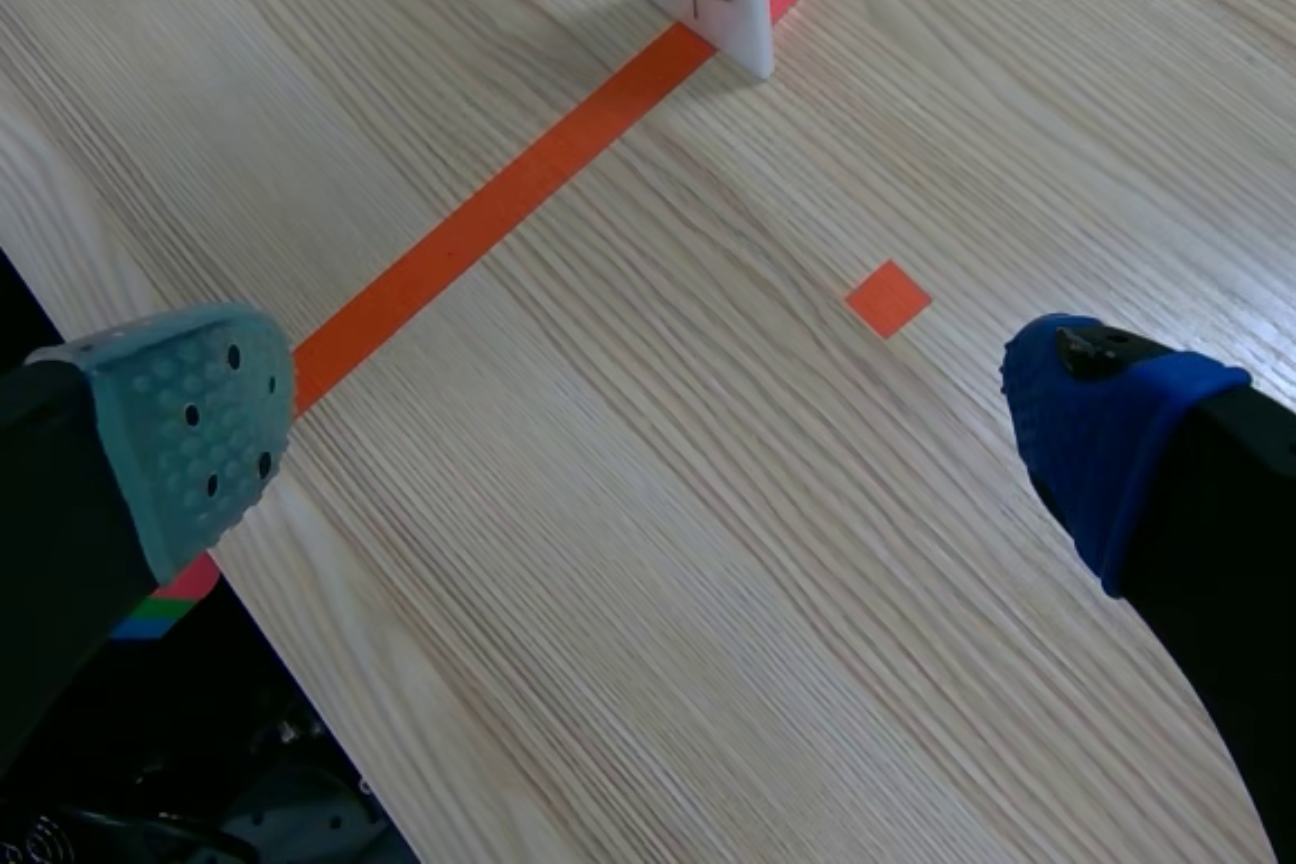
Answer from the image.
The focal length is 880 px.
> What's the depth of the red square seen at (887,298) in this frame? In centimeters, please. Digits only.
27.5
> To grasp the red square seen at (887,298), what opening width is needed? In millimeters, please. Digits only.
19
